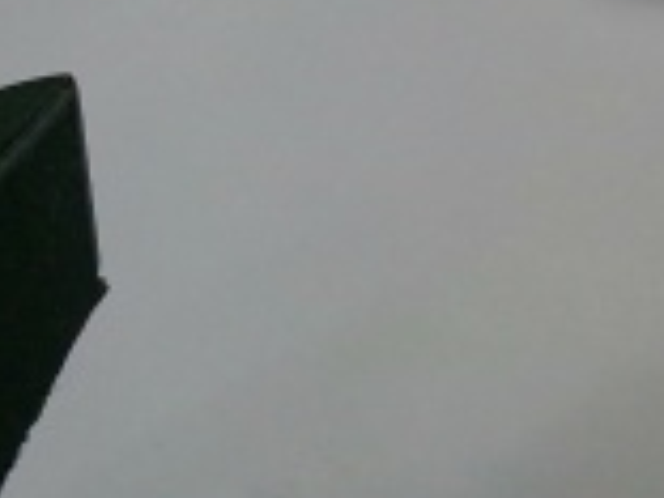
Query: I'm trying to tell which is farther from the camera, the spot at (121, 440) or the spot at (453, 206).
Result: spot at (453, 206)
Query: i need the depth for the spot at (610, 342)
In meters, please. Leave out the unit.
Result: 0.214
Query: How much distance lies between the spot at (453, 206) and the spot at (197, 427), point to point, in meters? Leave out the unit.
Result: 0.089
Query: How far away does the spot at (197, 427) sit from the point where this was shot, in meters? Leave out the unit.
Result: 0.211
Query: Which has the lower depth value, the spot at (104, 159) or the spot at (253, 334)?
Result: spot at (253, 334)
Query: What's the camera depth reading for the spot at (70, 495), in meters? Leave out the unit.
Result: 0.203
